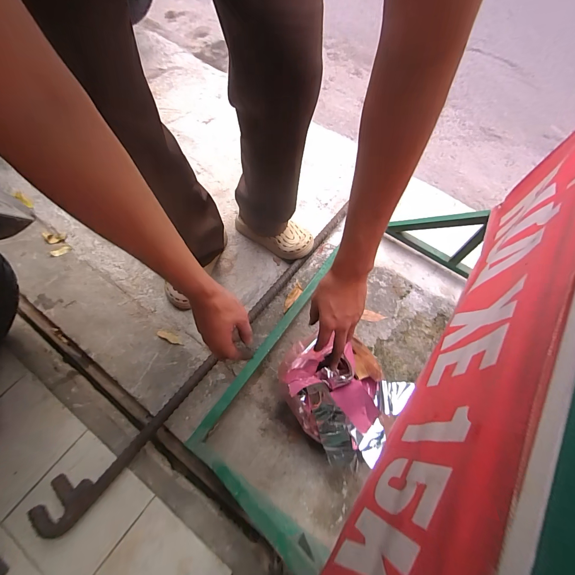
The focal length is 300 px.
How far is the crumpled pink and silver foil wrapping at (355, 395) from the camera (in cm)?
59.0
